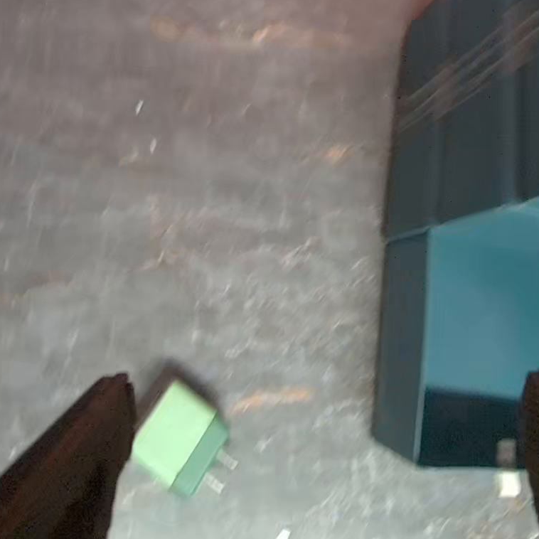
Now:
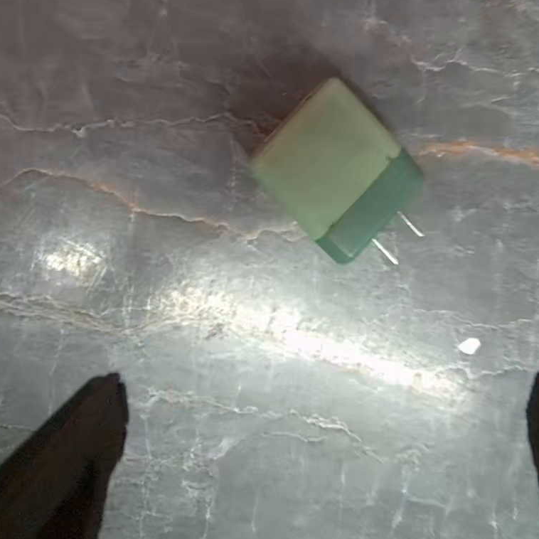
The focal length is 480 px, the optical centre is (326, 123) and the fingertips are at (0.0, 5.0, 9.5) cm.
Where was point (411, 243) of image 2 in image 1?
[234, 473]
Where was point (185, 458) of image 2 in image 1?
out of view
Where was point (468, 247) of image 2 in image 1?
[271, 465]
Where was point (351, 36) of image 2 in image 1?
[184, 347]
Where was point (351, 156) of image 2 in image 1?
[186, 425]
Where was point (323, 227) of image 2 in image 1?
[172, 477]
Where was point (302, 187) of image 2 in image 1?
[159, 453]
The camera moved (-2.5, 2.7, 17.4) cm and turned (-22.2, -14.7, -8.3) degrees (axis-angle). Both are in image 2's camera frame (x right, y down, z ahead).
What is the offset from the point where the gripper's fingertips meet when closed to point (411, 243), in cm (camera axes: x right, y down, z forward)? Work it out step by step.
In image 1: (234, 473)
Lens distortion: small
With the camera's turn undone = (234, 473) rotated by (22.2, 14.7, 8.3) degrees = (336, 232)
Shift in x = 336 - 411 = -75 px
Pixels from centre = 336 - 326 = 10 px
Depth = (focal length * move right - pixels from centre * move ahead) / shift = (480 * (-2.5) - 10 * 17.4) / (-75) = (-1200 - 174) / (-75) = -1374 / (-75) = 18.3 cm
Right of the camera: about 3.2 cm
Down from the camera: about 4.3 cm
Offset = (right, down, depth) - fingertips = (3.2, 4.3, 18.3) - (0.0, 5.0, 9.5) = (3.2, -0.7, 8.8) cm
Between the fingers? no
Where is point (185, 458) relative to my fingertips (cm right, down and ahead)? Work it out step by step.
In image 1: out of view, so can't triangulate
Depth: about 17.8 cm
Right of the camera: about -5.2 cm
Down from the camera: about 11.7 cm
Offset = (right, down, depth) - fingertips = (-5.2, 11.7, 17.8) - (0.0, 5.0, 9.5) = (-5.2, 6.7, 8.3) cm
Between the fingers? no
